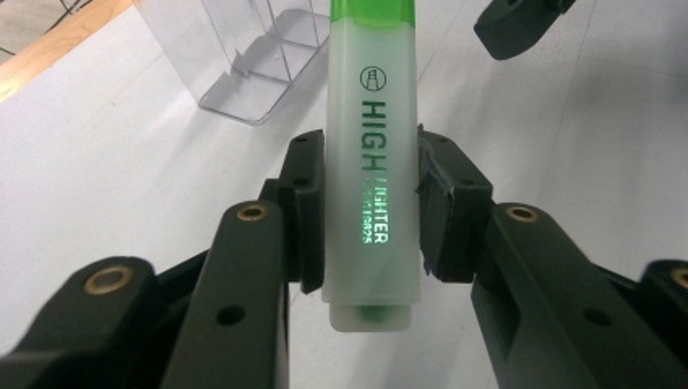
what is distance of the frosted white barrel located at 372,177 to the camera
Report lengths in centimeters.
Its depth is about 8.0cm.

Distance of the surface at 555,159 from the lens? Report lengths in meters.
Estimated at 0.196m.

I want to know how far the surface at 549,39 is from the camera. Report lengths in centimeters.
Looks like 25.0cm.

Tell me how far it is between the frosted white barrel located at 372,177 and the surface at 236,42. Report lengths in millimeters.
My estimate is 154mm.

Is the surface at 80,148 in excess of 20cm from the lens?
yes

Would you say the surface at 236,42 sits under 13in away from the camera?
yes

